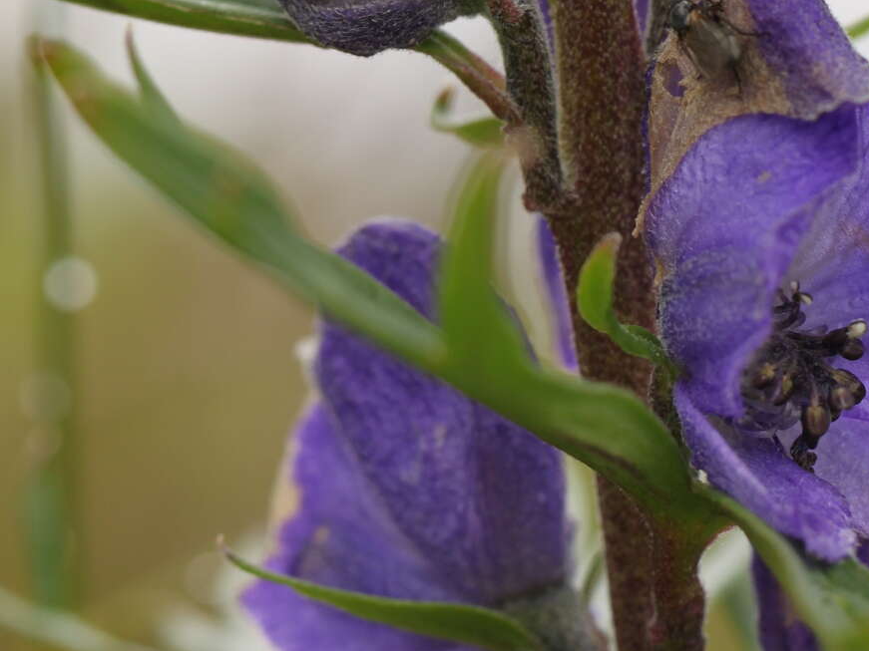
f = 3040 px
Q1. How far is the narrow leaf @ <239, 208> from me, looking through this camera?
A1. 0.151 metres.

